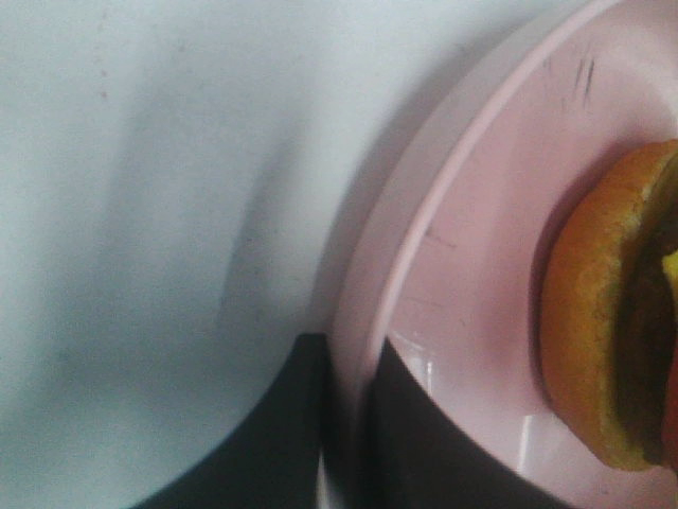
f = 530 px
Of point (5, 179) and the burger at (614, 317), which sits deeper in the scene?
the burger at (614, 317)
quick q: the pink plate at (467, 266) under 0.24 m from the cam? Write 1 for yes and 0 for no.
1
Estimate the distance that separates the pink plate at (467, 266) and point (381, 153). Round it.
about 0.04 m
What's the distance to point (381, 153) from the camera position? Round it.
about 0.14 m
